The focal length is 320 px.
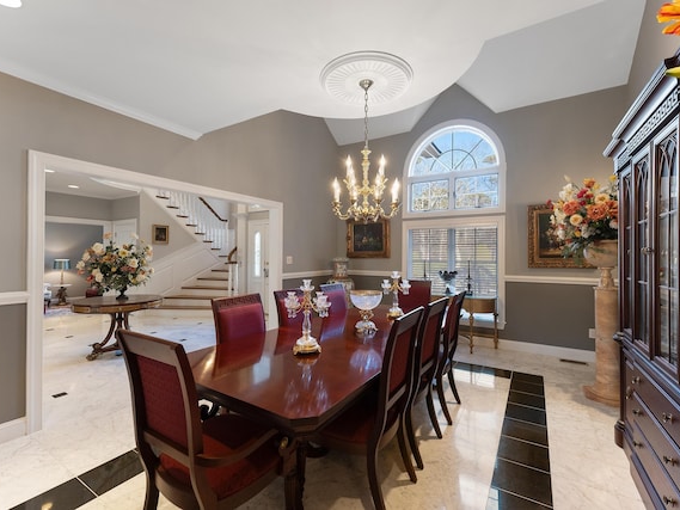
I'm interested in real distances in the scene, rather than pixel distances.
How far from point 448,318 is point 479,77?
3.38 meters

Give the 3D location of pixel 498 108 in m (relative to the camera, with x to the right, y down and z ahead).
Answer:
(2.19, -2.02, 4.38)

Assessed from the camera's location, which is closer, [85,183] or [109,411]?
[109,411]

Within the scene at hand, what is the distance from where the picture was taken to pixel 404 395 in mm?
1758

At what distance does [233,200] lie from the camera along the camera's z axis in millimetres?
4044

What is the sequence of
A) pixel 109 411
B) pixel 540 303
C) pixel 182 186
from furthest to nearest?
1. pixel 540 303
2. pixel 182 186
3. pixel 109 411

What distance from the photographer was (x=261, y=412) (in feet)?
4.00

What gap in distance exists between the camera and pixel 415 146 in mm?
5055

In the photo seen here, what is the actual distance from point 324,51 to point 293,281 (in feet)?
11.3

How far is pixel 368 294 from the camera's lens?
7.87 ft

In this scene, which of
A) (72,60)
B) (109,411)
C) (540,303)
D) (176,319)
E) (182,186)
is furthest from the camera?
(176,319)

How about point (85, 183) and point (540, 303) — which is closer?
point (540, 303)

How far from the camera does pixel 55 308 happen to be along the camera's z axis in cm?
713

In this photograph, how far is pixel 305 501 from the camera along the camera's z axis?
1666 mm

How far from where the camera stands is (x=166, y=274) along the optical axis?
7088mm

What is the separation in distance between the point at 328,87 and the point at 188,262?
6.28 metres

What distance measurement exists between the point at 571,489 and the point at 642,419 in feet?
1.78

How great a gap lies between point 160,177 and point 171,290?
470cm

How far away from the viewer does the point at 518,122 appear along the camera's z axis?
14.1ft

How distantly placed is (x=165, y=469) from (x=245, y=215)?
5.54 metres

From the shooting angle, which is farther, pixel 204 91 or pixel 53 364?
pixel 53 364

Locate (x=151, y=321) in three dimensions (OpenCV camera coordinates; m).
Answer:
(-3.39, 1.21, 5.85)

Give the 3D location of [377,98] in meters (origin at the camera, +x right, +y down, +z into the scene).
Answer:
(0.31, -1.29, 2.66)
